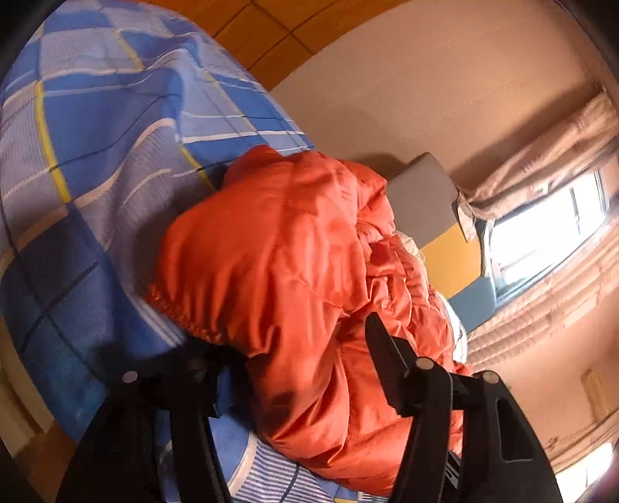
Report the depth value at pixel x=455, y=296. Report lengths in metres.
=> ~1.164 m
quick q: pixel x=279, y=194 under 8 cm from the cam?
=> nope
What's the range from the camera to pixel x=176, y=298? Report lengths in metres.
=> ~0.083 m
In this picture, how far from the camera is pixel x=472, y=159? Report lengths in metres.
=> ~1.067 m
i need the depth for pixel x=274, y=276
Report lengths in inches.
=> ~3.3 in
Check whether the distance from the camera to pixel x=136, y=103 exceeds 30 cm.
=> nope
